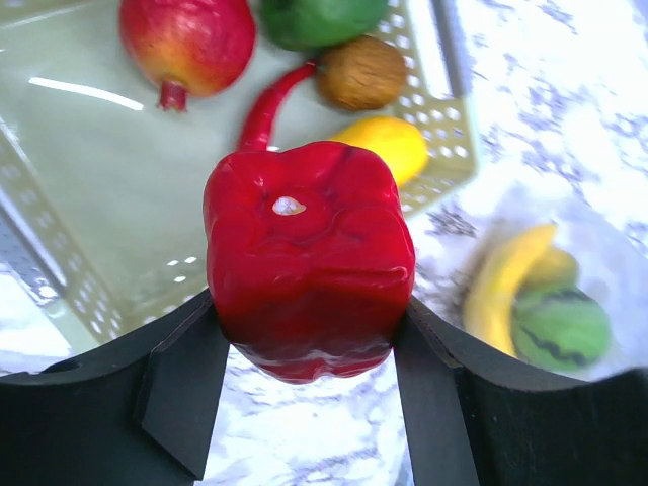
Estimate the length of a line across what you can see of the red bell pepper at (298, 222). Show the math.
Real size ≈ 6.2 cm
Endpoints: (204, 212), (409, 235)
Size in pixels = sqrt((409 - 204)^2 + (235 - 212)^2) = 206 px
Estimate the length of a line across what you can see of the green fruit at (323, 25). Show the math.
Real size ≈ 7.5 cm
Endpoints: (263, 25), (376, 25)
Size in pixels = 376 - 263 = 113 px
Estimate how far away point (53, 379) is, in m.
0.060
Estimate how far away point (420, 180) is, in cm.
32.1
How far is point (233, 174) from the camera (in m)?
0.123
